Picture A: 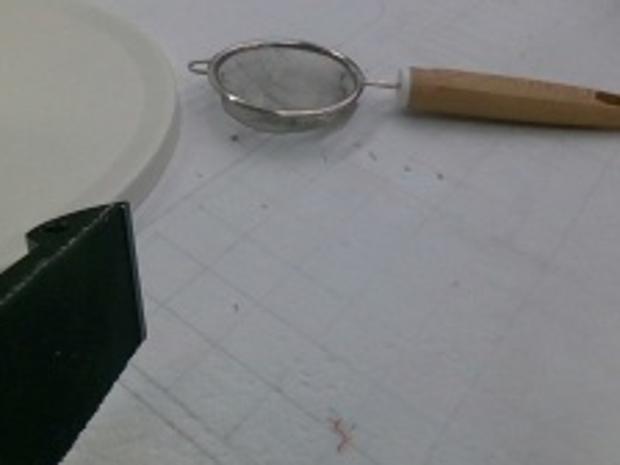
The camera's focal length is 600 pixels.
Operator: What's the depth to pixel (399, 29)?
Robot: About 34.3 centimetres
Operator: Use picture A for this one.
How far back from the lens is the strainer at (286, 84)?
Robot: About 29.4 centimetres
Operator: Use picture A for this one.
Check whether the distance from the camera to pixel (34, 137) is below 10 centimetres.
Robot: No
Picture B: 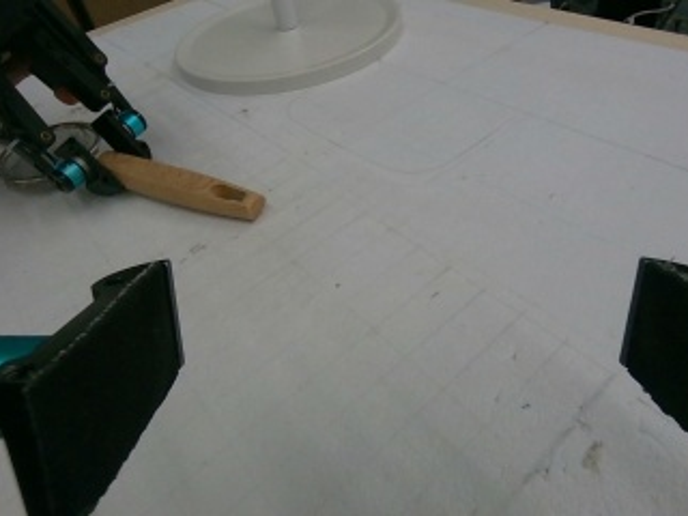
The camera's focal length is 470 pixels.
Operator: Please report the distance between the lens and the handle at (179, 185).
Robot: About 26.6 centimetres
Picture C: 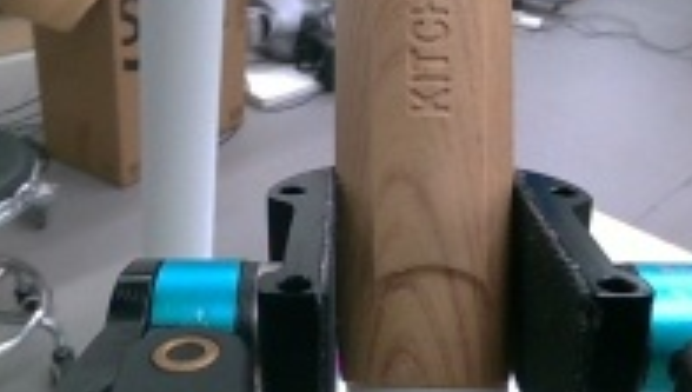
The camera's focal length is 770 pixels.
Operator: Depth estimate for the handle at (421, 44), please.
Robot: About 10.0 centimetres
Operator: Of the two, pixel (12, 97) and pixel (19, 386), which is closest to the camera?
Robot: Pixel (19, 386)
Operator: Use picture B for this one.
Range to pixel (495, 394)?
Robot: About 16.8 centimetres
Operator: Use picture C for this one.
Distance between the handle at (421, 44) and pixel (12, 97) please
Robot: About 256.2 centimetres
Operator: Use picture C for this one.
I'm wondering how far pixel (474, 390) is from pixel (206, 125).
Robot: About 11.2 centimetres
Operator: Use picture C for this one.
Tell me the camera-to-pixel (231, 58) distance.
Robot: About 226.1 centimetres
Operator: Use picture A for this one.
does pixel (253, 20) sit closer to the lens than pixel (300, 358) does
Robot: No
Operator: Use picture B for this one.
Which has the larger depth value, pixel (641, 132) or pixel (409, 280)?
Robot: Pixel (641, 132)
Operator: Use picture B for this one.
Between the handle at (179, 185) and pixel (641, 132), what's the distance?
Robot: About 26.6 centimetres
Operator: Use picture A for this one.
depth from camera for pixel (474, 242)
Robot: About 22.7 centimetres
